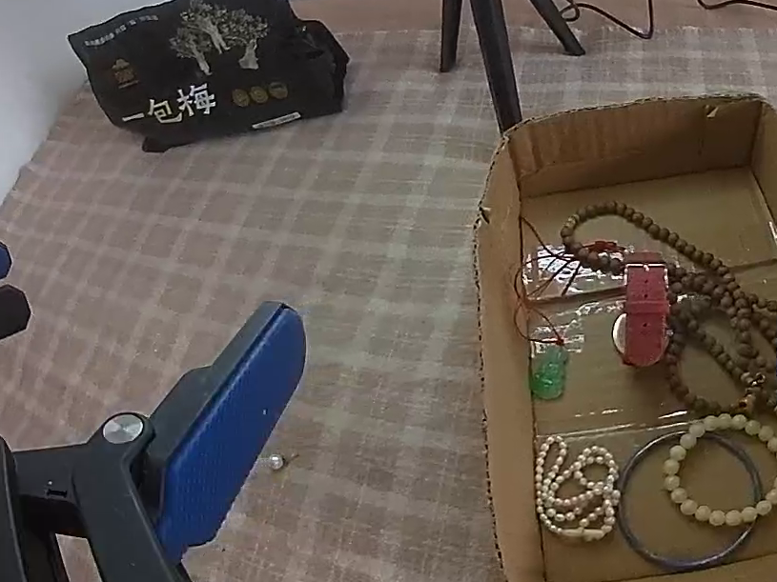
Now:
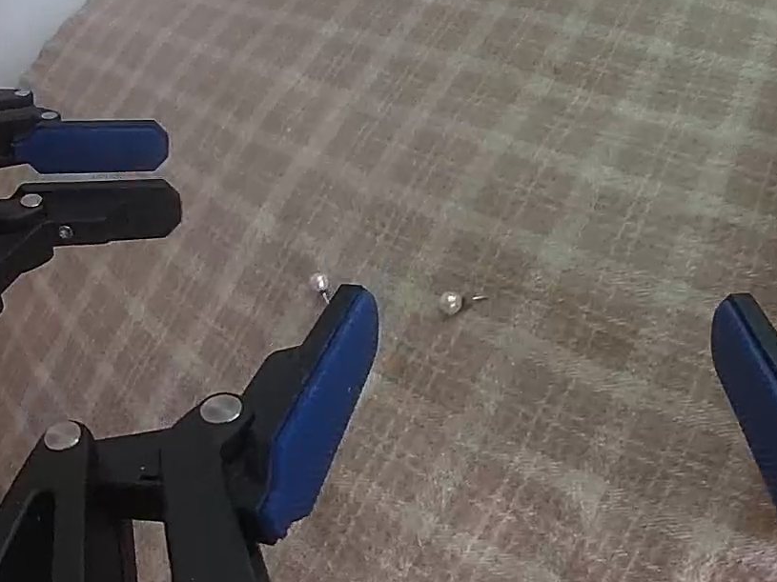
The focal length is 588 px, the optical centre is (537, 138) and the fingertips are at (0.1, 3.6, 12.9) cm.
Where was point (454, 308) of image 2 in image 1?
[279, 465]
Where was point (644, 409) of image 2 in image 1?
[408, 514]
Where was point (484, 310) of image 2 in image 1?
[298, 463]
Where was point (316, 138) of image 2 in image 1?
[174, 355]
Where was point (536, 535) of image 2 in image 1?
out of view
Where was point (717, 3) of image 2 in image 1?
[439, 202]
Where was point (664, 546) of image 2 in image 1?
out of view
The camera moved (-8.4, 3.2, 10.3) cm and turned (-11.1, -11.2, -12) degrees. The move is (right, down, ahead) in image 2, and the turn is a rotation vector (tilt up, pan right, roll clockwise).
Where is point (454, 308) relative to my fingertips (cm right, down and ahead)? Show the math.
In image 1: (279, 465)
Lens distortion: too large to triangulate
Depth by eye ≈ 21.9 cm
Right of the camera ≈ -3.2 cm
Down from the camera ≈ 6.6 cm
Offset = (right, down, depth) − fingertips = (-3.2, 6.6, 21.9) − (0.1, 3.6, 12.9) = (-3.3, 3.0, 9.0) cm
Is that point where the fingertips would close? no
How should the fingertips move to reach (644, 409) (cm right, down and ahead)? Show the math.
In image 1: (408, 514)
Lens distortion: too large to triangulate
Depth by eye ≈ 18.9 cm
Right of the camera ≈ 3.8 cm
Down from the camera ≈ 9.5 cm
Offset = (right, down, depth) − fingertips = (3.8, 9.5, 18.9) − (0.1, 3.6, 12.9) = (3.7, 5.9, 6.0) cm
Is that point where the fingertips would close? no
